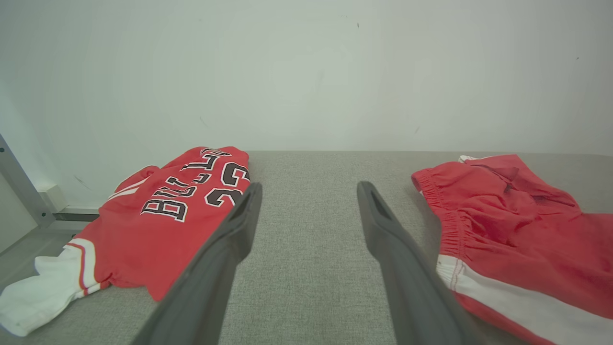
The surface at (483, 99) vs the jersey seen at (162, 221): is the first one farther from the camera?
a) Yes
b) No

a)

Is the surface at (385, 55) at less than 800mm from the camera?
a) Yes
b) No

a)

which is nearer, the surface at (65, 55) or the shorts seen at (517, 230)
a) the shorts seen at (517, 230)
b) the surface at (65, 55)

a)

